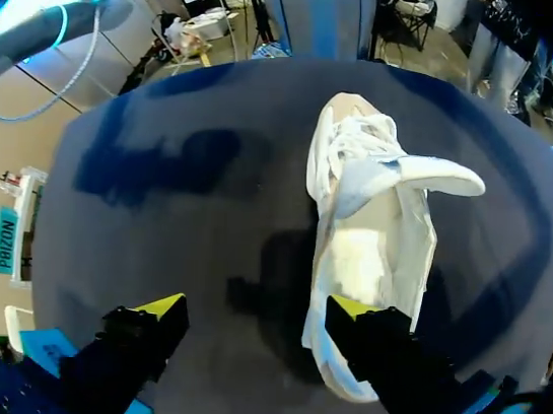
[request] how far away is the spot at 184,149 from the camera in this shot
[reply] Approximately 0.292 metres
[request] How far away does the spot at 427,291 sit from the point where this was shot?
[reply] Approximately 0.190 metres
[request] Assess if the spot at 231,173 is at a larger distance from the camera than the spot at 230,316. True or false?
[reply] True
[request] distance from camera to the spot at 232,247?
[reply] Approximately 0.242 metres
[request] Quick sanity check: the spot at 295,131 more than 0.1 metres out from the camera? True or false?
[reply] True
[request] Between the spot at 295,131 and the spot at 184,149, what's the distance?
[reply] Approximately 0.165 metres
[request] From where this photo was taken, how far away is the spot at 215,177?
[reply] Approximately 0.269 metres
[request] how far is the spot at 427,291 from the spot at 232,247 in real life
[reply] Approximately 0.240 metres
